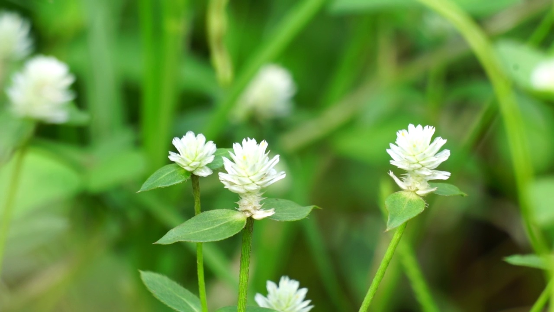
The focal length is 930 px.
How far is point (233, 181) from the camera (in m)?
0.241
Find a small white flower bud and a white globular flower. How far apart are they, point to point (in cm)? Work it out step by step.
Small white flower bud: at (418, 158), depth ≈ 24.5 cm
White globular flower: at (250, 175), depth ≈ 24.0 cm
Gap in the image plane ≈ 4.4 cm
Depth gap = 24.5 - 24.0 = 0.5 cm
Straight-line distance = sqrt(gap in the image plane^2 + depth gap^2) = sqrt(4.4^2 + 0.5^2) = 4.4 cm
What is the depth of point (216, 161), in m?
0.255
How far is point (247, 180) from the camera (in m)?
0.241
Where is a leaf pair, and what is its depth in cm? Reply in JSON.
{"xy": [229, 222], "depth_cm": 24.3}
